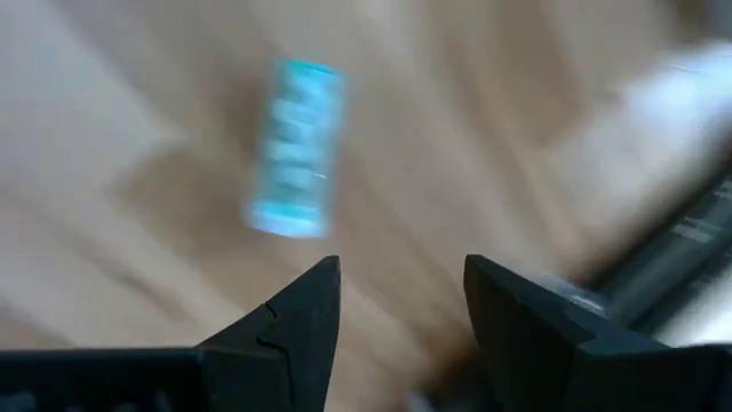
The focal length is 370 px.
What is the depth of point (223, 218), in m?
0.155
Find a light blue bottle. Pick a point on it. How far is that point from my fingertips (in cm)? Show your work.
Where the fingertips would meet: pixel (409, 270), depth ≈ 10.9 cm
Light blue bottle: pixel (288, 213), depth ≈ 16.0 cm
Forward = object depth − fingertip depth = 16.0 − 10.9 = 5.1 cm
Right of the fingertips ≈ -4.7 cm
Down from the fingertips ≈ -1.6 cm
Distance = √(forward² + right² + down²) = √(5.1² + (-4.7)² + (-1.6)²) = 7.1 cm
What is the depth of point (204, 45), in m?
0.135
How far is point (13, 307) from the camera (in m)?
0.138
